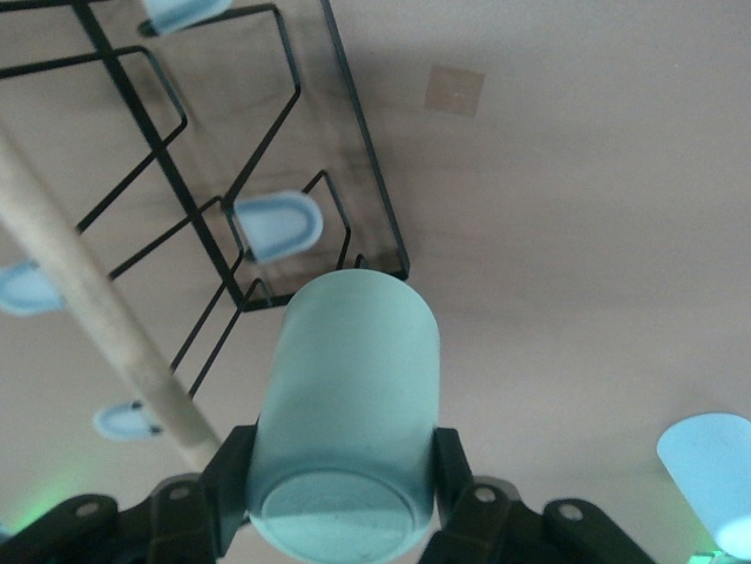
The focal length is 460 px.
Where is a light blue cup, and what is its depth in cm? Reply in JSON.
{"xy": [340, 481], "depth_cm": 12.1}
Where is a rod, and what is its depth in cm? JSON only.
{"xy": [32, 216], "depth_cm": 13.7}
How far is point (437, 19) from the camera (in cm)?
23.3
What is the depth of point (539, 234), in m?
0.292
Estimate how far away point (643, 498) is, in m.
0.428
